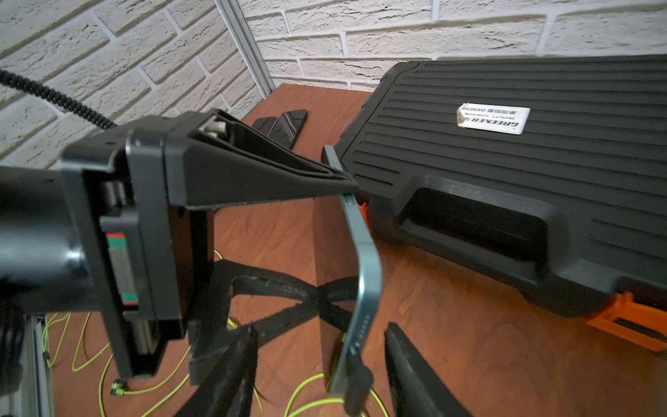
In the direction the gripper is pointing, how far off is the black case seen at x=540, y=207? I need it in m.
approx. 0.106 m

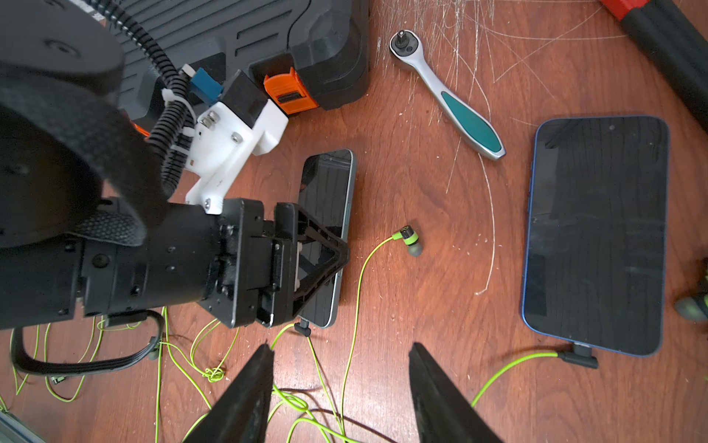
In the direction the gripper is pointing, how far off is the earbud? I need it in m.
approx. 0.119 m

